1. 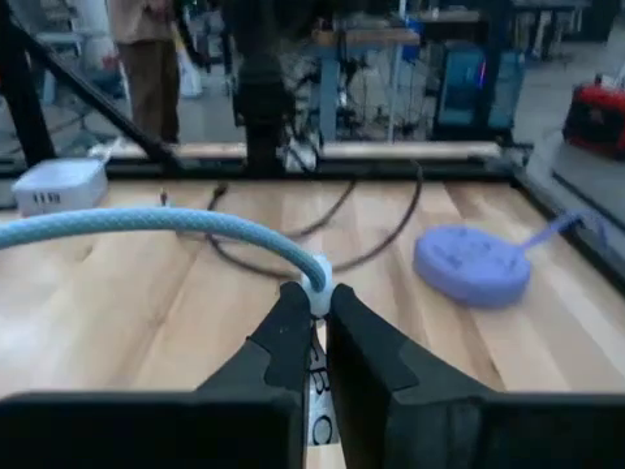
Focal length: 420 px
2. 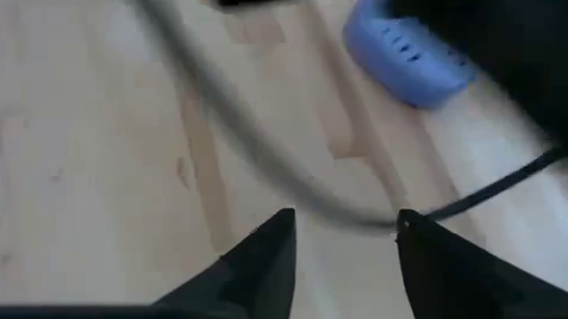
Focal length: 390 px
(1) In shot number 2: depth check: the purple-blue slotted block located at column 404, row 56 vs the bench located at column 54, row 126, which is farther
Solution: The purple-blue slotted block
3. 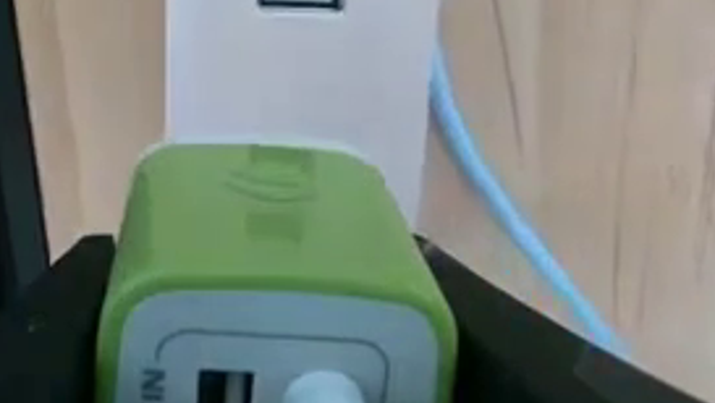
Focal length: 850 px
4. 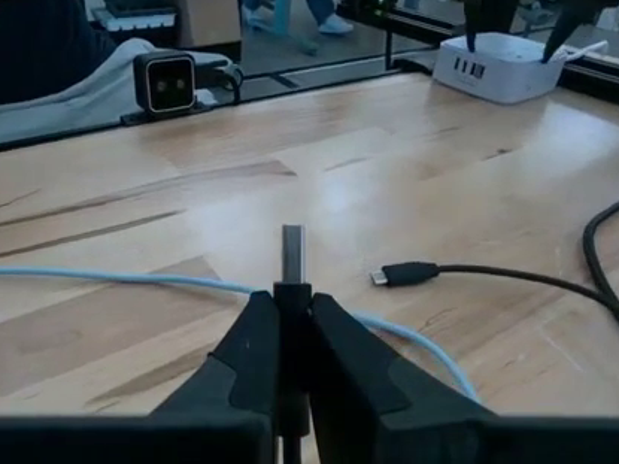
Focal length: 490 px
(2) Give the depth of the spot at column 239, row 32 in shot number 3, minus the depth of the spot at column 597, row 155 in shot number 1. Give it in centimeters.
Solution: -258.5 centimeters
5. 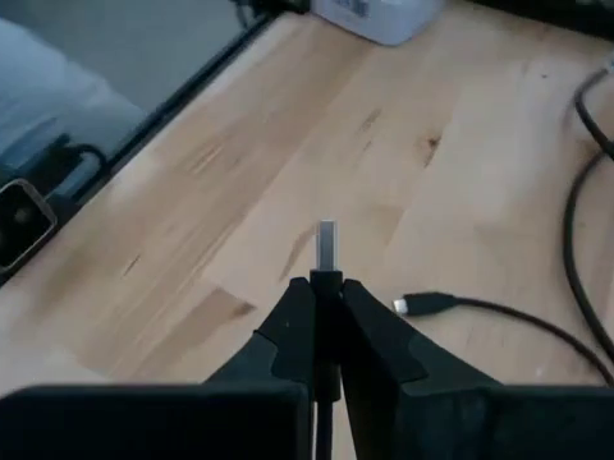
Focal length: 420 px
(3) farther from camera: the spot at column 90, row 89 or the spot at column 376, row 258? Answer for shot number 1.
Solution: The spot at column 90, row 89
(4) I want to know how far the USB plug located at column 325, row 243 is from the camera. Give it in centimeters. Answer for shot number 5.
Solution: About 10.6 centimeters
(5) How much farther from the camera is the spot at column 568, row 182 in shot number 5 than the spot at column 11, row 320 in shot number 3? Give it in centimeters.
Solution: 22.1 centimeters
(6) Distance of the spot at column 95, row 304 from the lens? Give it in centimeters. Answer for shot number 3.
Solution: About 8.1 centimeters
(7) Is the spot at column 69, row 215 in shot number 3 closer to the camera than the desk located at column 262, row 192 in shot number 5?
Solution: Yes
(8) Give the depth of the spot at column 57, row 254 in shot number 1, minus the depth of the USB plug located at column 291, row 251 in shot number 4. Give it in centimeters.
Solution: 35.4 centimeters
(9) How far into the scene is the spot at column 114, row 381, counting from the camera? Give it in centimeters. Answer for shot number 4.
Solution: About 19.3 centimeters
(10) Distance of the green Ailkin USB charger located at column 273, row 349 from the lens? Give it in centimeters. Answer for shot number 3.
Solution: About 7.6 centimeters
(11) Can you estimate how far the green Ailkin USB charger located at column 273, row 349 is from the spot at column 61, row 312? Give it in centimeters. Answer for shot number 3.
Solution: About 2.1 centimeters
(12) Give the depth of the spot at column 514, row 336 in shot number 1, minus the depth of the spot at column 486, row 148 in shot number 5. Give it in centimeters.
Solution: 5.0 centimeters
